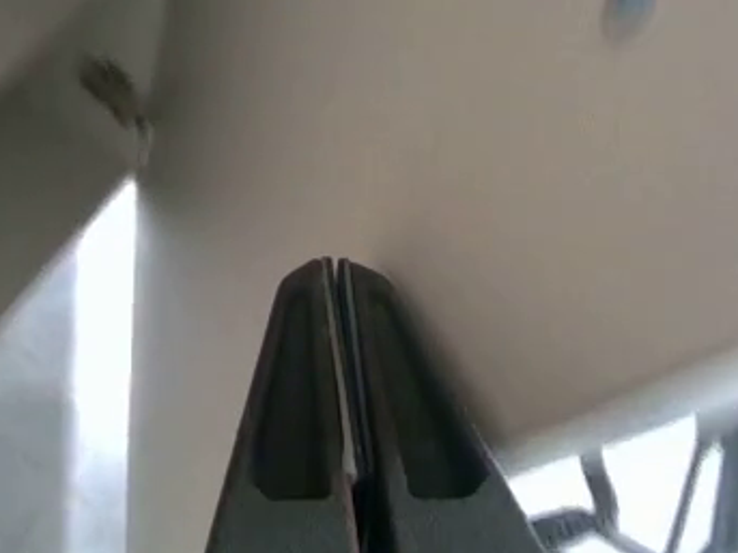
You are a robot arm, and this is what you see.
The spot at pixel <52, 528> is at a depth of 0.588 meters.
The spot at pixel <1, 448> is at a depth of 0.595 meters.
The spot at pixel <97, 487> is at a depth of 0.624 meters.
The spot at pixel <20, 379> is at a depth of 0.627 meters.
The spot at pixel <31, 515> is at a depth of 0.585 meters.
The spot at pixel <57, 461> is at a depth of 0.612 meters.
